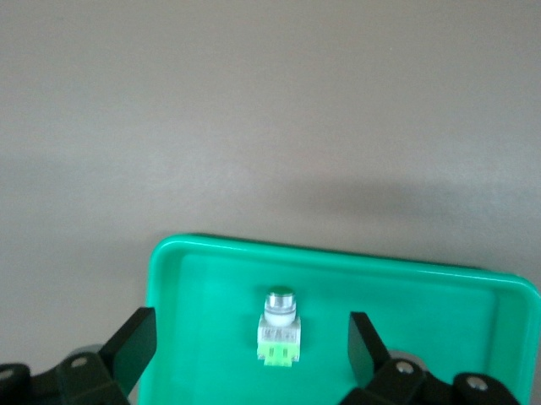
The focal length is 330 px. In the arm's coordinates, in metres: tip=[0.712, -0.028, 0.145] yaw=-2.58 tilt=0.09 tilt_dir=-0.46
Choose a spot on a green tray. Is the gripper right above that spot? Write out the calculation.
Green tray: pixel (467, 320)
Where the gripper would land: (269, 271)
Error right in the picture ≈ 0.180 m
Error up in the picture ≈ -0.047 m
Picture right, in the arm's axes = (cos(yaw), sin(yaw)) = (cos(-2.58), sin(-2.58)) = (-0.846, -0.533)
Picture up, in the arm's axes = (-sin(yaw), cos(yaw)) = (0.533, -0.846)
Move = error right * picture right + error up * picture up = 0.180 * (-0.846, -0.533) + (-0.047) * (0.533, -0.846) = (-0.177, -0.056) m
Goal = tip + move = (0.712, -0.028) + (-0.177, -0.056) = (0.535, -0.084) m
Length of the move = sqrt((-0.177)^2 + (-0.056)^2) = 0.186 m
Lined up (within 0.02 m)? 0.186 >= 0.02, so no
